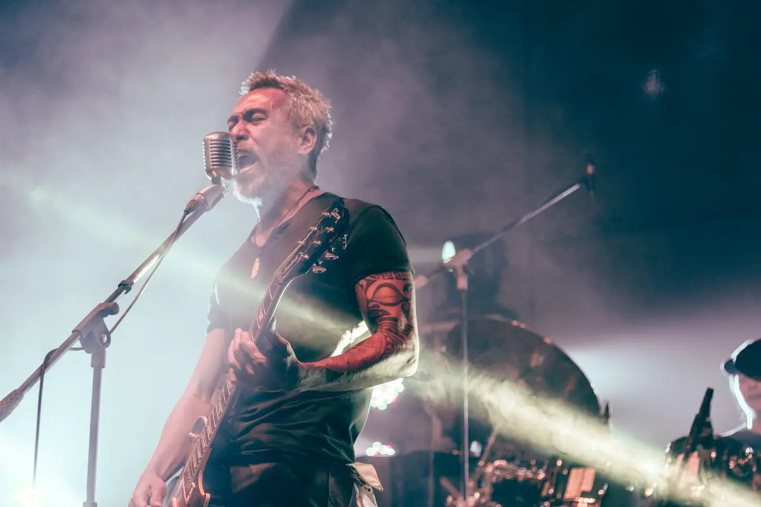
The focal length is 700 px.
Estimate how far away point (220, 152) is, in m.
2.307
